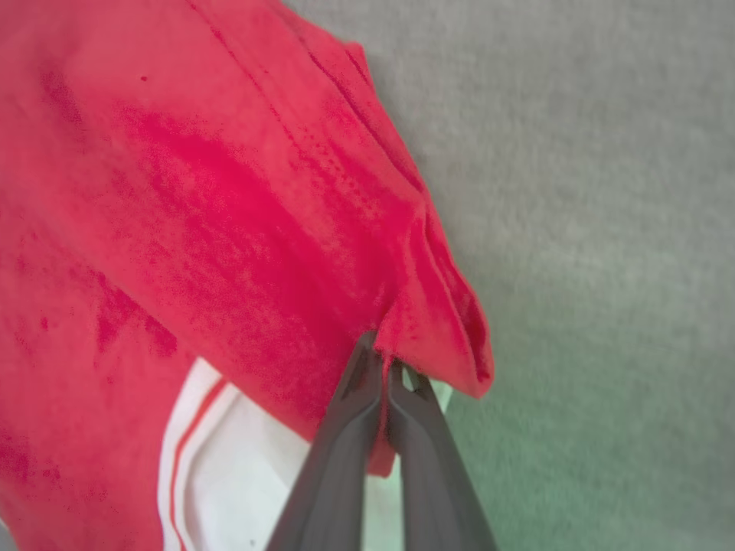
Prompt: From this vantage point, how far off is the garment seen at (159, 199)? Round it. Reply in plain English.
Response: About 0.15 m.

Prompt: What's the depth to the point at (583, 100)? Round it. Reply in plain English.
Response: Roughly 0.12 m.

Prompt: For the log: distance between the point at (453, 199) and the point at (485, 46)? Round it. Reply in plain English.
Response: It's about 0.06 m.

